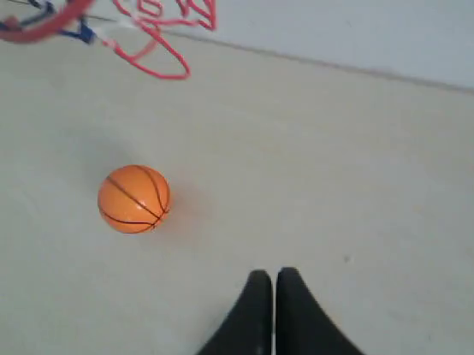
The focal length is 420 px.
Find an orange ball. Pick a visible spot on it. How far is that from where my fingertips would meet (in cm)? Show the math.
Where the fingertips would meet: pixel (278, 307), depth ≈ 12.0 cm
Orange ball: pixel (133, 201), depth ≈ 32.9 cm
Forward = object depth - fingertip depth = 32.9 - 12.0 = 20.9 cm
Right of the fingertips ≈ -10.9 cm
Down from the fingertips ≈ -2.4 cm
Straight-line distance = sqrt(forward^2 + right^2 + down^2) = sqrt(20.9^2 + (-10.9)^2 + (-2.4)^2) = 23.7 cm
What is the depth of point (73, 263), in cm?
42.9
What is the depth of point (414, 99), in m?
0.31
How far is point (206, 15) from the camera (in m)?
0.38
